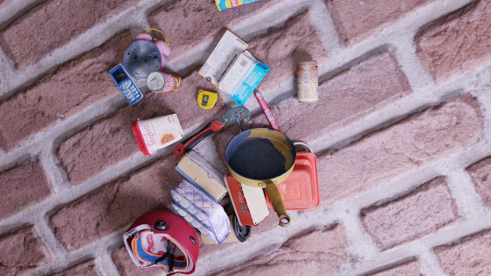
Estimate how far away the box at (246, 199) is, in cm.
102.2
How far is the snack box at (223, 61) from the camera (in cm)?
102.7
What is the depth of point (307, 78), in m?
0.96
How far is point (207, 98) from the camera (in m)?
1.03
